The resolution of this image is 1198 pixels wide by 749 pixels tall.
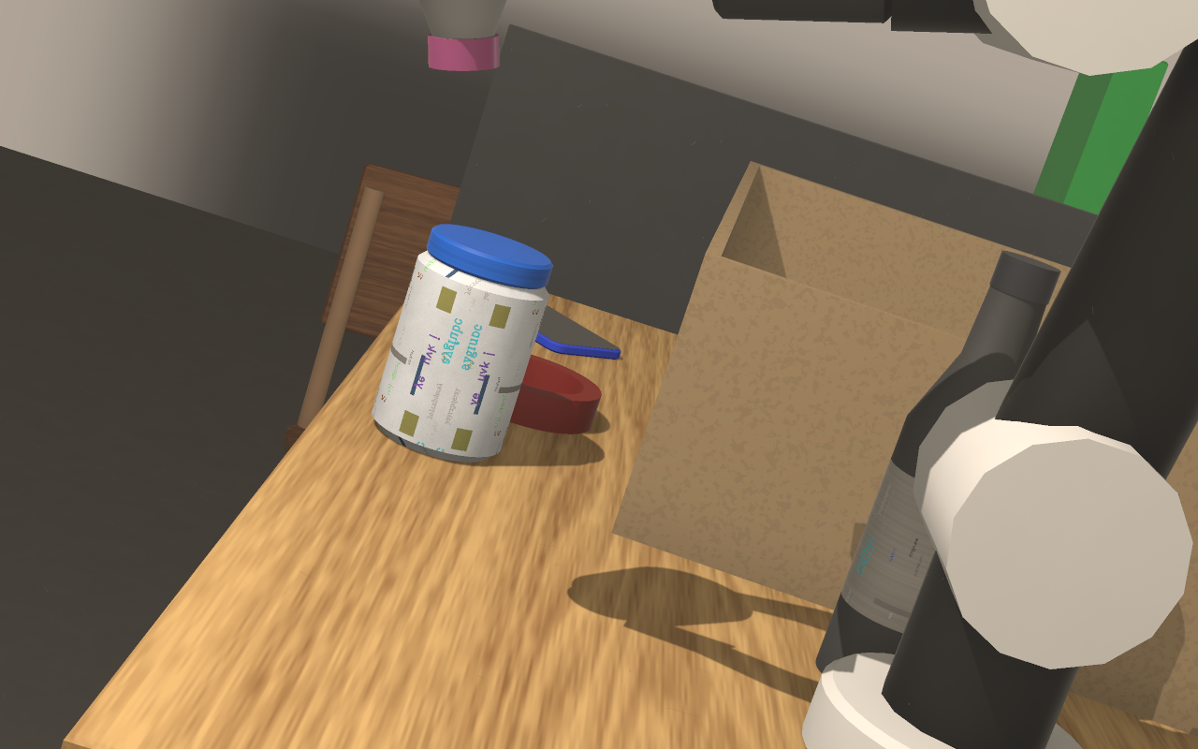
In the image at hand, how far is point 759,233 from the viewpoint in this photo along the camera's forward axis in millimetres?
1547

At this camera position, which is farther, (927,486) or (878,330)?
(878,330)

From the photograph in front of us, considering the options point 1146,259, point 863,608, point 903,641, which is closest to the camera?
point 1146,259

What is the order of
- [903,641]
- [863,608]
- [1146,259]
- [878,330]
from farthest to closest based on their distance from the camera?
[878,330] > [863,608] > [903,641] > [1146,259]

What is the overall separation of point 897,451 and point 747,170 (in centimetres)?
61.9

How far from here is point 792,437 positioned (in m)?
0.98

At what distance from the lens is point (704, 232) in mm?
1716

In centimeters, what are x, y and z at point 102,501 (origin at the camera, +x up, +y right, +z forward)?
(-23.3, -91.3, 321.7)

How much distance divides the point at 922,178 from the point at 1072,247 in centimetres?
16.2

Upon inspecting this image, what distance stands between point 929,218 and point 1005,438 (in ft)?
3.28

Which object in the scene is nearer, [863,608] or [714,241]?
[863,608]

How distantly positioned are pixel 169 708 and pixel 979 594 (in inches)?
12.88

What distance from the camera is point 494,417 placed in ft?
3.39

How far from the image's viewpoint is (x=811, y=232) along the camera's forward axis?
154.1cm

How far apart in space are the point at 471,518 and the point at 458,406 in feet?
0.30

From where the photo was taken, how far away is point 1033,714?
75.7 centimetres

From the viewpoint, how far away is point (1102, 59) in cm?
64.0

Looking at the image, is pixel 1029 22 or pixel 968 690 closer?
pixel 1029 22

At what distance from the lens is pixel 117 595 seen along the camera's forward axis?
2.87 meters

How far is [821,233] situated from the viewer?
154.0 cm

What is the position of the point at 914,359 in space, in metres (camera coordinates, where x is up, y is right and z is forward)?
(0.008, 0.173, 0.959)

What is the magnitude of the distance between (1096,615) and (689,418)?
0.31 m

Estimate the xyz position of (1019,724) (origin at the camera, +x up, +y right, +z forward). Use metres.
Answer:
(-0.151, 0.182, 0.756)
